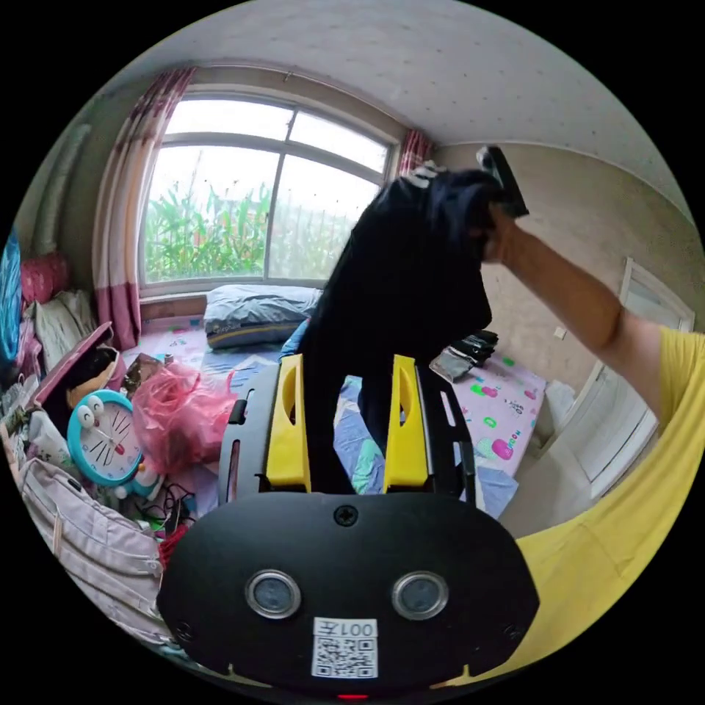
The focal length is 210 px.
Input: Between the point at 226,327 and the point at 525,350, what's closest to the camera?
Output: The point at 226,327
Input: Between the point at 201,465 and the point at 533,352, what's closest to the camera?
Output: The point at 201,465
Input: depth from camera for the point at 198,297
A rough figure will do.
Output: 51 inches
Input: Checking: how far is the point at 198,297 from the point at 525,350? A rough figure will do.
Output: 109 inches
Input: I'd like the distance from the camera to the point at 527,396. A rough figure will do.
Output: 47 inches
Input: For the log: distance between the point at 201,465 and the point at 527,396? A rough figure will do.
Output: 74 inches
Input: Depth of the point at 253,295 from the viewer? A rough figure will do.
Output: 46 inches
